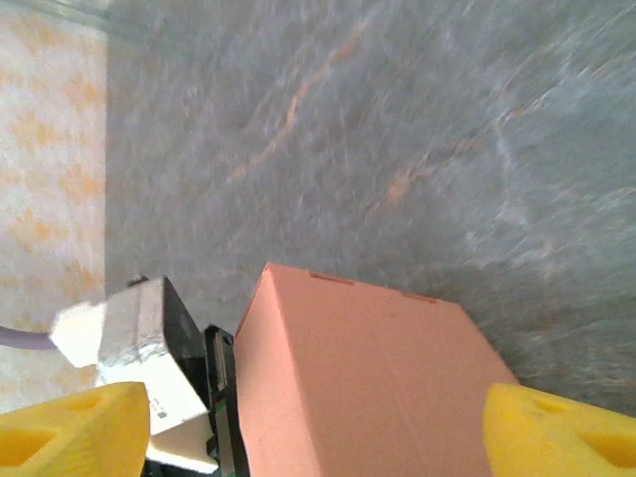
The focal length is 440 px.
Euclidean the surface at <237, 258>–the box at <367, 399> ... 252 millimetres
the surface at <559, 80> depth value ... 178 millimetres
closest between the box at <367, 399> and the surface at <401, 242> ... The box at <367, 399>
